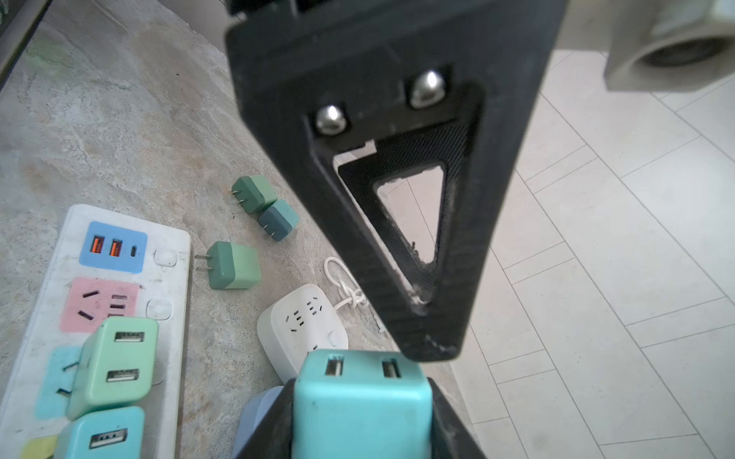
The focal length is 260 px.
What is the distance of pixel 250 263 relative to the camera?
0.279 metres

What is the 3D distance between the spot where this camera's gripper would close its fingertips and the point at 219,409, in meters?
0.186

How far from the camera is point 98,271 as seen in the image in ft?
0.582

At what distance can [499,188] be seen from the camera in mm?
61

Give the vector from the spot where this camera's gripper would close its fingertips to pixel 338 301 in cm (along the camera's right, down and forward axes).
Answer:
(-2.1, 2.5, 28.4)

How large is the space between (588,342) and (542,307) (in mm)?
90

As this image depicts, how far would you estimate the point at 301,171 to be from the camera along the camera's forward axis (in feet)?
0.213

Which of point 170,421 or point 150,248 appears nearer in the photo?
point 170,421

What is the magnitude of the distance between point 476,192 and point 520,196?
0.688 m

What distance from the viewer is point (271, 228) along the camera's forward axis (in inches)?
13.83

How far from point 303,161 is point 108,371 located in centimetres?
14.6

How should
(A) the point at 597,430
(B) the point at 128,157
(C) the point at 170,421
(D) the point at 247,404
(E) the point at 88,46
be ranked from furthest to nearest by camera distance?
(A) the point at 597,430 → (E) the point at 88,46 → (B) the point at 128,157 → (D) the point at 247,404 → (C) the point at 170,421

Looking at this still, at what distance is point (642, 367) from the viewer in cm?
45.2

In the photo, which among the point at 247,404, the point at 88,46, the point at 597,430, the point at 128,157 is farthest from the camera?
the point at 597,430

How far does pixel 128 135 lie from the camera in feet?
0.884

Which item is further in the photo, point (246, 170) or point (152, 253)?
point (246, 170)

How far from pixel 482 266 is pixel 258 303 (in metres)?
0.274

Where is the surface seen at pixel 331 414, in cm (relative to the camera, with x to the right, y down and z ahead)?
(-0.6, 4.3, 7.1)

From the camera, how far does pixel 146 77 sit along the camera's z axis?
322mm

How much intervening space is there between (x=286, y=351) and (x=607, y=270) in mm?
619

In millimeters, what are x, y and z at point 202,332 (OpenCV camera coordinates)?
(-139, 74, 238)

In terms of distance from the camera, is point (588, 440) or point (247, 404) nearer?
point (247, 404)

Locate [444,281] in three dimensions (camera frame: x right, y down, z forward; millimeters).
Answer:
(25, 9, 70)

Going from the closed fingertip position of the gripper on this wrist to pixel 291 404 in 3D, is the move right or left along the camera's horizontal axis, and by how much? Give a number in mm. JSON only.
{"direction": "left", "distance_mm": 18}

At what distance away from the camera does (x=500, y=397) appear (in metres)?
0.569

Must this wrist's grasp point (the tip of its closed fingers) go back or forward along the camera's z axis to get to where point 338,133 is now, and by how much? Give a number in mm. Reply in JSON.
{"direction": "back", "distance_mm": 30}

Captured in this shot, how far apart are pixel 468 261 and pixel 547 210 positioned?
26.31 inches
